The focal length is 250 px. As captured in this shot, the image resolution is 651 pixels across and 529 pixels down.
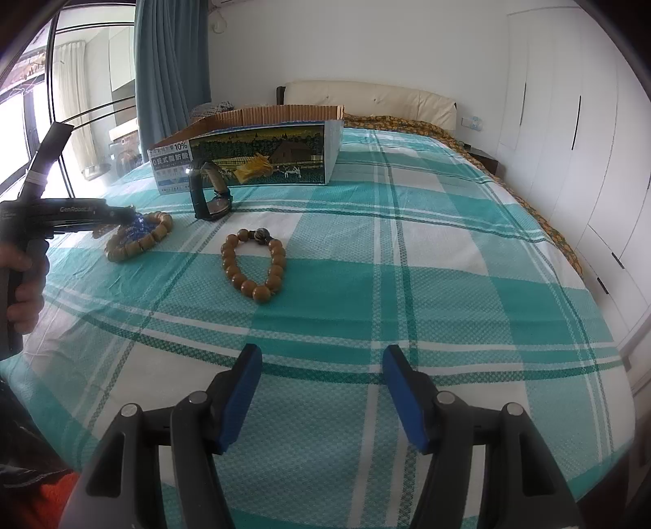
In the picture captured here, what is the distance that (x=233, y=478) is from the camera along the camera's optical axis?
0.269 feet

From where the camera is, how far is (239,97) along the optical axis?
6.577ft

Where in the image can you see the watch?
[207, 195]

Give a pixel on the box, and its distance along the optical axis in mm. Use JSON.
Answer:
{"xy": [260, 159], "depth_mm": 284}

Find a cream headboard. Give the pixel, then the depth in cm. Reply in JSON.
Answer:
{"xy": [366, 98], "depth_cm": 179.7}

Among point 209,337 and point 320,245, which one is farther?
point 320,245

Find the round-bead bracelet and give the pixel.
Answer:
[254,267]

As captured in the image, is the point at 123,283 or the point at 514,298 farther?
the point at 123,283

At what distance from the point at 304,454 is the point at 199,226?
0.769ft

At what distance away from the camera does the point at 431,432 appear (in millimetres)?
61

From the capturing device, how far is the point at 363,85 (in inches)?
68.42

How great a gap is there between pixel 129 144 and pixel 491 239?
2.832 metres

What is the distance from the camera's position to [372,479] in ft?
0.273

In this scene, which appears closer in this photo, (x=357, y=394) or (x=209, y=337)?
(x=357, y=394)

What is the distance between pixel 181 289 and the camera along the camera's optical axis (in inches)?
6.75

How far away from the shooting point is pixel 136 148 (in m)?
1.662

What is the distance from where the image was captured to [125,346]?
0.425 ft

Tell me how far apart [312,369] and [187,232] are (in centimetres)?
19.7

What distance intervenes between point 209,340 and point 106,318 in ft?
0.351

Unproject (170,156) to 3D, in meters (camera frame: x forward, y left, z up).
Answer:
(0.279, 0.217, 0.181)

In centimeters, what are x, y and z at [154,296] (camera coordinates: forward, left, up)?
(16.5, 13.1, -1.2)
